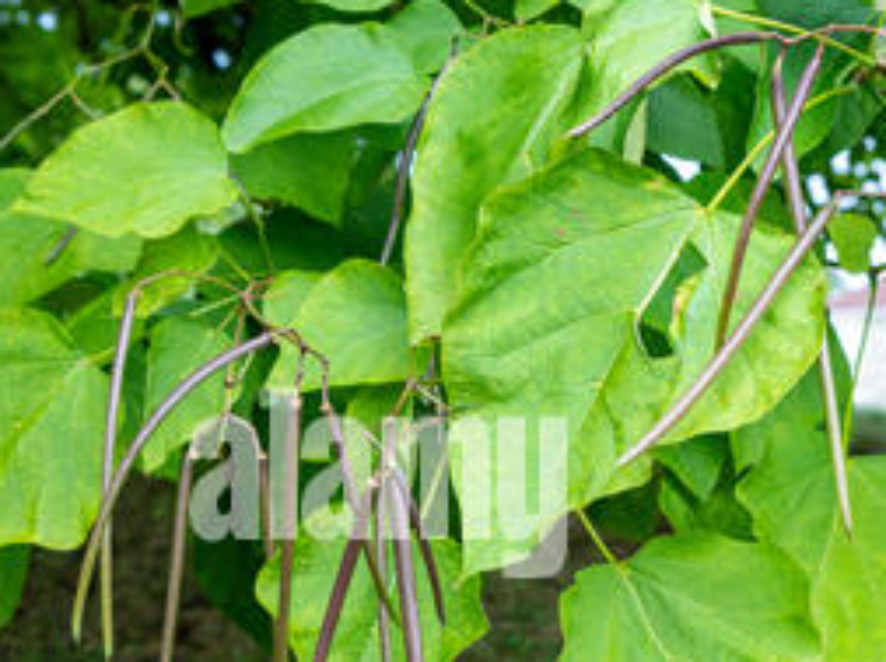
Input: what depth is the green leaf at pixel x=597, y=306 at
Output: 1.19 m
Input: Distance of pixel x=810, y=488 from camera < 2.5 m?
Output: yep
